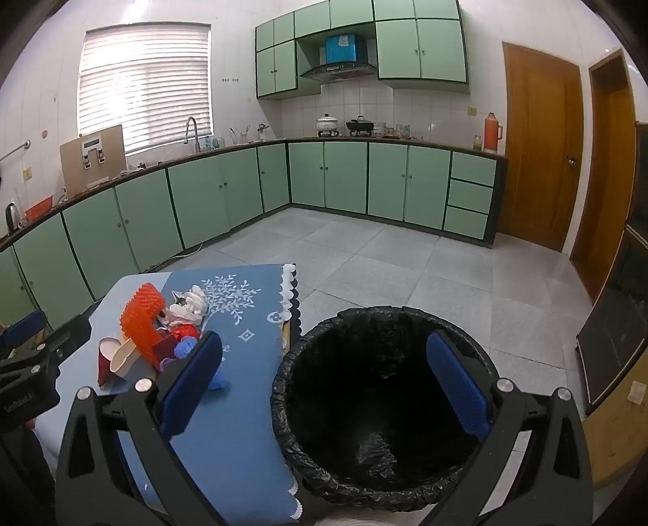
From this vantage point, how far off is the spot at pixel [492, 307] in cm? Format: JSON
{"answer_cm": 115}
What's the z-distance of the spot at pixel [358, 289] from the camera in cm? Format: JSON
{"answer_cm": 138}
Does the spot at pixel [495, 253] lie beyond 400 centimetres of the camera? Format: JSON
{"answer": false}
I'd like to know the distance between the spot at pixel [317, 225] and the spot at pixel [358, 289]. (in cm) Format: JSON
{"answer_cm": 100}
